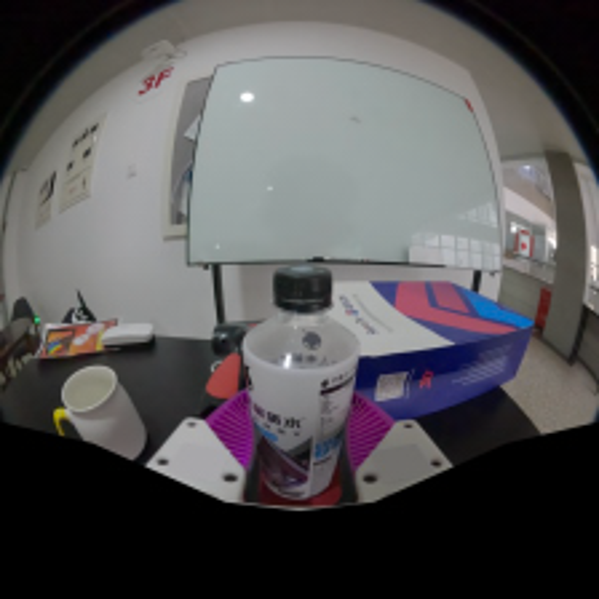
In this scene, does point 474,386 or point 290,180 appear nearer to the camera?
point 474,386

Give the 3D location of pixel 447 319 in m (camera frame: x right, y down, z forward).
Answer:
(0.221, 0.031, 0.298)

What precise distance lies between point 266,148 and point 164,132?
86.1 centimetres

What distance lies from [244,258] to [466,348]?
0.619 meters

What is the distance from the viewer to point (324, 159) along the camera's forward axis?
24.83 inches

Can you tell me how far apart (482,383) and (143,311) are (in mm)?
1565

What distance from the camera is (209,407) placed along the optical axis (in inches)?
8.30

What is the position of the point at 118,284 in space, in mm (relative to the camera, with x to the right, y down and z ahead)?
(-1147, -88, 1146)

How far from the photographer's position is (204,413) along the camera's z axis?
203mm

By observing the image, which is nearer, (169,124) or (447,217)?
(447,217)

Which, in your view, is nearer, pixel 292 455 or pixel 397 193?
pixel 292 455

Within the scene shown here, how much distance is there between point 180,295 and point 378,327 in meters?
1.173

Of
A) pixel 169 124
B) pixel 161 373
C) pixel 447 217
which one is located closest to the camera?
pixel 161 373

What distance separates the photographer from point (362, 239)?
67.7cm

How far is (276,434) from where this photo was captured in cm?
11.5

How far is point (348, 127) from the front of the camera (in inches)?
23.92

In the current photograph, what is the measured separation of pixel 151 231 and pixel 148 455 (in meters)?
1.246

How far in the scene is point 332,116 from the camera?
59.9 centimetres

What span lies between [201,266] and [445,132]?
1058mm

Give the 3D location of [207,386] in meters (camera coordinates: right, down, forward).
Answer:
(-0.103, 0.098, 0.233)

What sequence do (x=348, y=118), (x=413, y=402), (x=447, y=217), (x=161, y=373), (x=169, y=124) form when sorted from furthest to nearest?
(x=169, y=124) → (x=447, y=217) → (x=348, y=118) → (x=161, y=373) → (x=413, y=402)

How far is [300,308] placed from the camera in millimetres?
111

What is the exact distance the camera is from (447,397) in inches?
9.52
